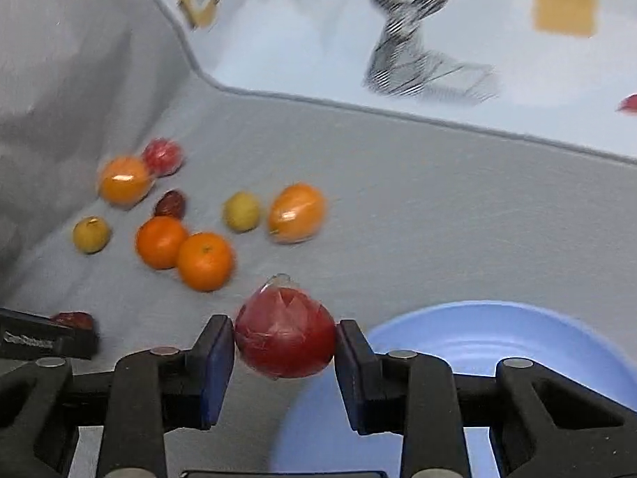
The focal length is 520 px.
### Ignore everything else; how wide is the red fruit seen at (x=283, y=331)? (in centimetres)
about 2.8 centimetres

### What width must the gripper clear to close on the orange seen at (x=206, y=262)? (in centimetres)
about 3.6 centimetres

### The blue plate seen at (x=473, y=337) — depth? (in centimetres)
about 26.8 centimetres

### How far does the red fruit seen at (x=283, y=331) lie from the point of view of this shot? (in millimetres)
about 136 millimetres

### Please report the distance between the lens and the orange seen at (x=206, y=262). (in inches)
about 12.7 inches

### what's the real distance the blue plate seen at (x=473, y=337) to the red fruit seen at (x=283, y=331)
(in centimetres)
about 17.2 centimetres

